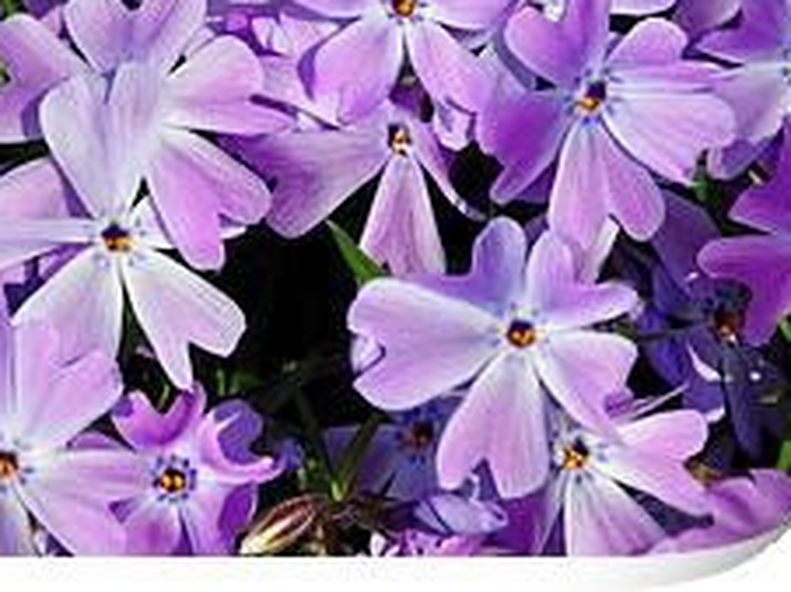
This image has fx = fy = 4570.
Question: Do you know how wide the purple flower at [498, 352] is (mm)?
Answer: 19

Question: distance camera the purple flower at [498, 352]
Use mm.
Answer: 329

